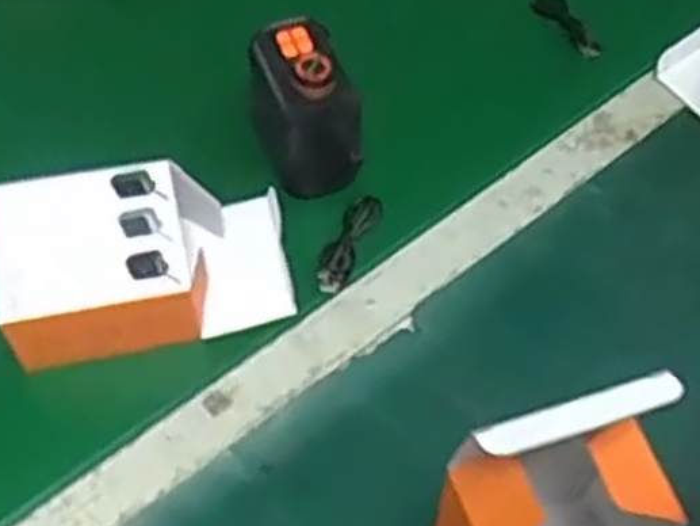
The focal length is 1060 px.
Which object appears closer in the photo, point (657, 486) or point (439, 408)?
point (657, 486)

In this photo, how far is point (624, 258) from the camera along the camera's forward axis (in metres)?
0.691

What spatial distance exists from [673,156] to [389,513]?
32.0 cm

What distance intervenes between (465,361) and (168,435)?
7.29 inches

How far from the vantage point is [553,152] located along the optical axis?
0.744m

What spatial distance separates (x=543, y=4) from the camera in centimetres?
81.3

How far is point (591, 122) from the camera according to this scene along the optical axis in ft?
2.483

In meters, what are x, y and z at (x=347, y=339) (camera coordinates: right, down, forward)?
(-0.002, 0.048, 0.664)

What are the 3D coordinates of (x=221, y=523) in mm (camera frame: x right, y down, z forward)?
(-72, 146, 589)

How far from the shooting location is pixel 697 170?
2.396ft

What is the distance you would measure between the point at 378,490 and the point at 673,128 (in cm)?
33.7

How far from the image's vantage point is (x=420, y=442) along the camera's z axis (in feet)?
2.056

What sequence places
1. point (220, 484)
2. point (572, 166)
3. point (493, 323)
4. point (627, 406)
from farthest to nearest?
point (572, 166) > point (493, 323) > point (220, 484) > point (627, 406)

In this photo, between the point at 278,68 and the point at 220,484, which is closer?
the point at 220,484

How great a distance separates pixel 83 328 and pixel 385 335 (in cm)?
18.3

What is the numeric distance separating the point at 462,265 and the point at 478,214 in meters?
0.039

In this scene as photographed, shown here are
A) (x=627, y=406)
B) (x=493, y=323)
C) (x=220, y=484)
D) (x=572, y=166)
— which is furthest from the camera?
(x=572, y=166)

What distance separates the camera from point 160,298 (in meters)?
0.617

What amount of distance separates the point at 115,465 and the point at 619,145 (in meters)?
0.408

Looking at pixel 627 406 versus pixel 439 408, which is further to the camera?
pixel 439 408

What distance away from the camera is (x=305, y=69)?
26.22 inches

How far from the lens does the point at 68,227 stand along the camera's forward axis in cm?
63.8

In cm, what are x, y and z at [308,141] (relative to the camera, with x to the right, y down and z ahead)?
(-2.7, -7.8, 68.2)
